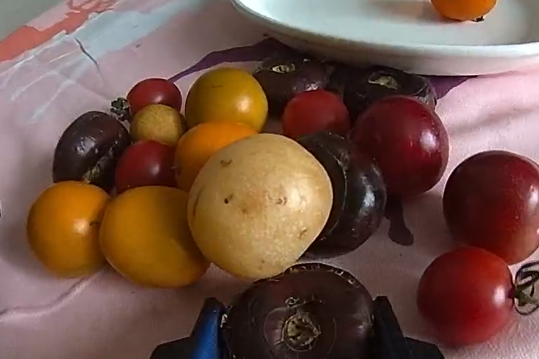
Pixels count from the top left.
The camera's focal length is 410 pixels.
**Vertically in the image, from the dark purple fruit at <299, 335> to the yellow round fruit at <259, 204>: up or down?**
up

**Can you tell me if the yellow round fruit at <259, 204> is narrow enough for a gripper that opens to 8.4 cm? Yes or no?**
yes

